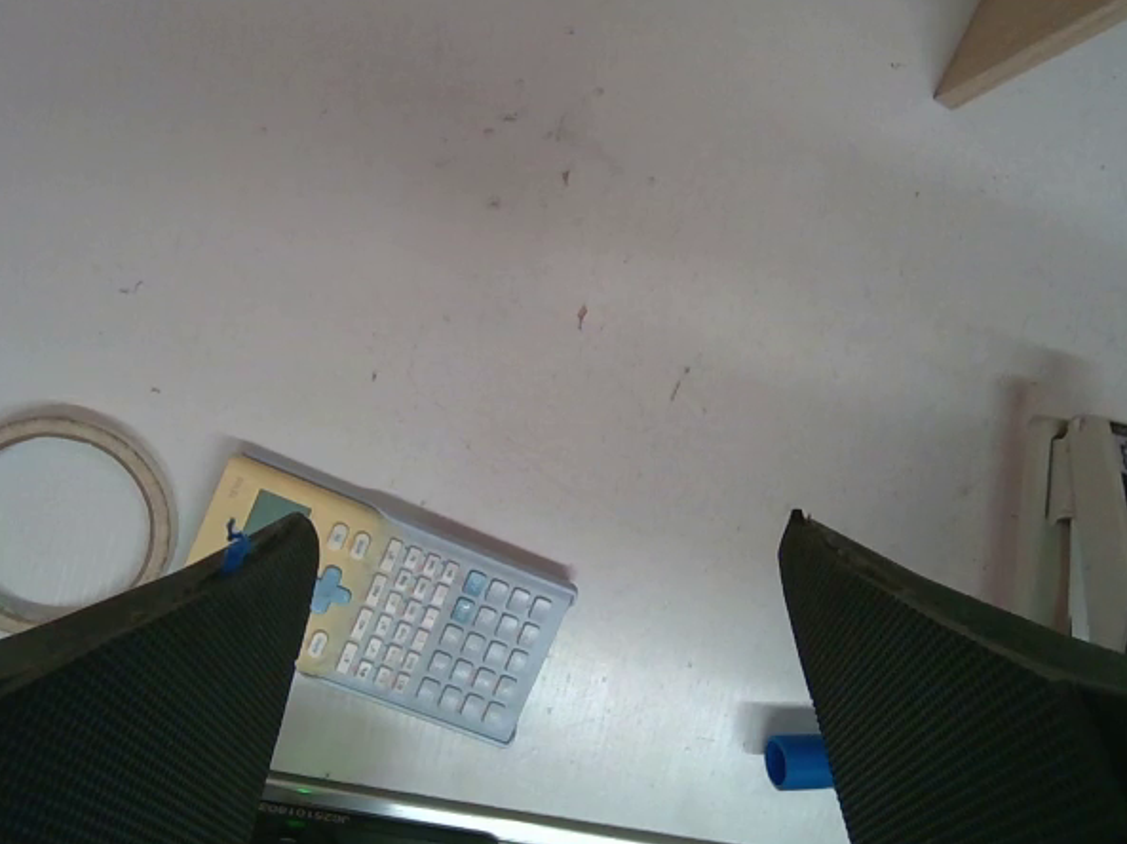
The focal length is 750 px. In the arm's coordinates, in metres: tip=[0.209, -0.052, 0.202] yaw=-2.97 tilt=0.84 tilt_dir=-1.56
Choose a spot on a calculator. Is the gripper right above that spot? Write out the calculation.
Calculator: at (430, 624)
Where the gripper would land: (474, 458)
Gap right in the picture ~ -0.021 m
Gap up in the picture ~ -0.073 m
Picture right, in the arm's axes = (cos(yaw), sin(yaw)) = (cos(-2.97), sin(-2.97)) = (-0.985, -0.171)
Picture up, in the arm's axes = (-sin(yaw), cos(yaw)) = (0.171, -0.985)
Move = gap right * picture right + gap up * picture up = -0.021 * (-0.985, -0.171) + (-0.073) * (0.171, -0.985) = (0.008, 0.075) m
New position = tip + move = (0.209, -0.052) + (0.008, 0.075) = (0.217, 0.023) m
Distance to move = sqrt(0.008**2 + 0.075**2) = 0.075 m
Lined up (within 0.02 m)? 0.075 >= 0.02, so no
